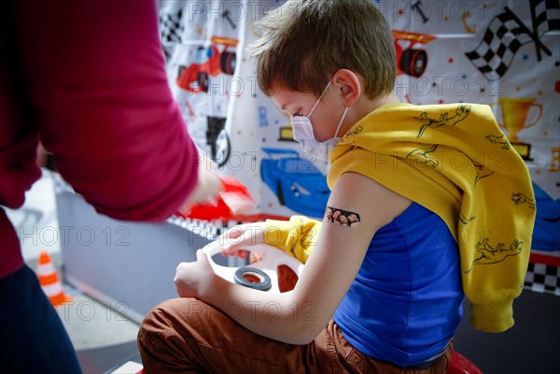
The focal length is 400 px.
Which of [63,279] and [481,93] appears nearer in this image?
[481,93]

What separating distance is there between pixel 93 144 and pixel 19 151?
0.35 ft

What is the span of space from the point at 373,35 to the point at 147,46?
45 centimetres

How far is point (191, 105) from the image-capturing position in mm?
1467

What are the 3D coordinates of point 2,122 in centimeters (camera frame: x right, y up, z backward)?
(-30, 7, -43)

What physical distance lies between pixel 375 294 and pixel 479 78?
0.64 meters

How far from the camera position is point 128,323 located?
179 cm

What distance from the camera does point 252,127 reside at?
1317 millimetres

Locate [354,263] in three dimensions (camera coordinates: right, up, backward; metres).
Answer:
(0.12, -0.12, -0.63)

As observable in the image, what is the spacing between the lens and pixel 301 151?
1260 millimetres

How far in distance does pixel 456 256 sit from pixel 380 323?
0.18 m

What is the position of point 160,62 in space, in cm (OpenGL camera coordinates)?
(-14, 14, -47)

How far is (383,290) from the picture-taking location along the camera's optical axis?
0.71 metres

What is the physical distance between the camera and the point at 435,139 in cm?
64

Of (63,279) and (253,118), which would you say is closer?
(253,118)

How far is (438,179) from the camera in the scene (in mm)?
648

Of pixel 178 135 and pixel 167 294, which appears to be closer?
pixel 178 135

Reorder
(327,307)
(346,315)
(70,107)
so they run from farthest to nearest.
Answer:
(346,315) > (327,307) > (70,107)

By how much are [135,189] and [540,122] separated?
95cm

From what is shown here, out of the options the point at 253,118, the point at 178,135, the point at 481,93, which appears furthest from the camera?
the point at 253,118

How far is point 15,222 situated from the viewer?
9.88 ft

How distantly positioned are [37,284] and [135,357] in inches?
36.9

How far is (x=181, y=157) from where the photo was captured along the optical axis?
0.50m
